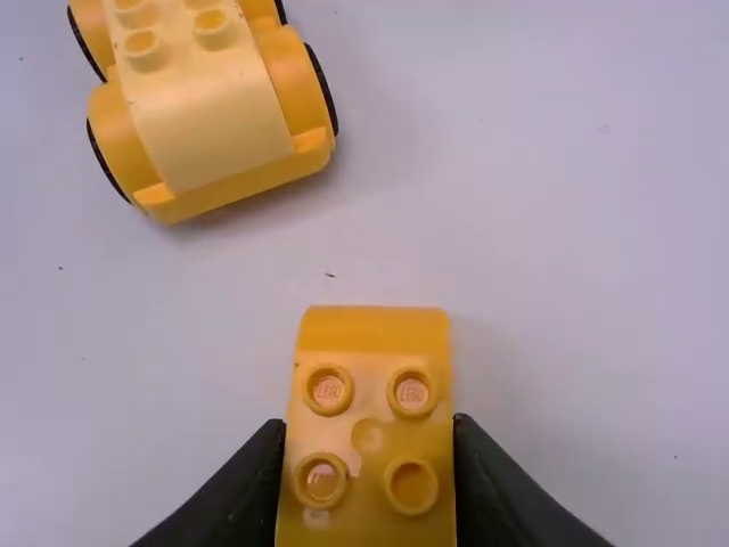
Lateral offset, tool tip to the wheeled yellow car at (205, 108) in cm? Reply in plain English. Lining my fingers up with the wheeled yellow car at (205, 108) takes a sideways move of 3.7 centimeters to the left.
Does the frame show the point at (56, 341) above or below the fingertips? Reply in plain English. The point at (56, 341) appears above the fingertips in the frame.
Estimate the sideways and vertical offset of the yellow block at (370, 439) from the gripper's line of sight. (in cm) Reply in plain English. Getting the TCP in line with the yellow block at (370, 439) takes 0.0 centimeters to the right and 1.2 centimeters up.
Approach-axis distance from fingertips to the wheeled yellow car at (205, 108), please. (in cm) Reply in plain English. The wheeled yellow car at (205, 108) lies ahead of the gripper tips, along the gripper axis, by 3.7 centimeters.
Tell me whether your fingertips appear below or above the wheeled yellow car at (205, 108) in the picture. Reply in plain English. In the picture, the fingertips are below the wheeled yellow car at (205, 108).
